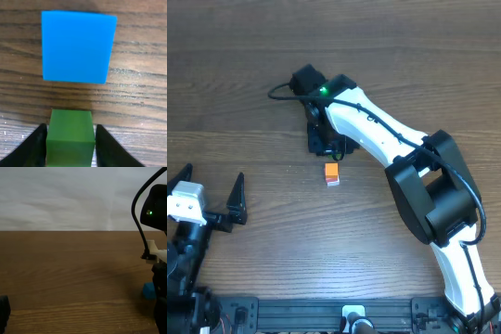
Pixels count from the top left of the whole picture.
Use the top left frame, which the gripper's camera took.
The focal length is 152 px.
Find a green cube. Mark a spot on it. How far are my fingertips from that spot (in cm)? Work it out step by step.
Where the fingertips would meet: pixel (71, 131), depth ≈ 9.9 cm
Green cube: pixel (71, 127), depth ≈ 8.7 cm
Ahead = object depth − fingertip depth = 8.7 − 9.9 = -1.2 cm
Right of the fingertips ≈ 0.0 cm
Down from the fingertips ≈ -0.6 cm
Distance = √(ahead² + right² + down²) = √((-1.2)² + 0.0² + (-0.6)²) = 1.3 cm
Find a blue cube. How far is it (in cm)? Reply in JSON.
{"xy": [78, 46], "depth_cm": 6.0}
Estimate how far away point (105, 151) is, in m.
0.072
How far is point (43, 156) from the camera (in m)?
0.066
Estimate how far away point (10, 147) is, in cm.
11.9
